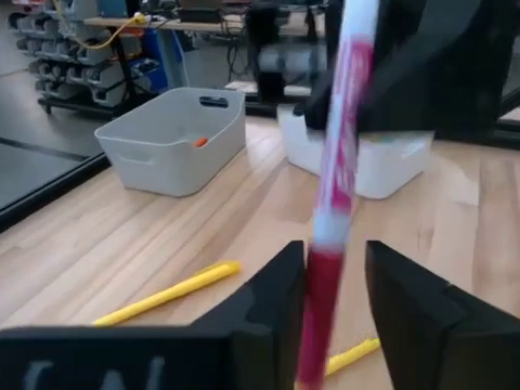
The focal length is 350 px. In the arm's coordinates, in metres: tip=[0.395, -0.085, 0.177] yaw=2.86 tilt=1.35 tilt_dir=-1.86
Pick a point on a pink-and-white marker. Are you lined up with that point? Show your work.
Pink-and-white marker: pixel (338, 185)
Going straight down, the gripper lands at: (338, 259)
Gap right in the image: about -0.002 m
Gap up in the image: about 0.003 m
Image right, in the arm's axes = (cos(yaw), sin(yaw)) = (cos(2.86), sin(2.86)) = (-0.961, 0.278)
Image up, in the arm's axes = (-sin(yaw), cos(yaw)) = (-0.278, -0.961)
Move = gap right * image right + gap up * image up = -0.002 * (-0.961, 0.278) + 0.003 * (-0.278, -0.961) = (0.001, -0.003) m
Goal = tip + move = (0.395, -0.085) + (0.001, -0.003) = (0.396, -0.088) m
Distance to move = sqrt(0.001^2 + (-0.003)^2) = 0.003 m
Lined up (within 0.02 m)? 0.003 < 0.02, so yes
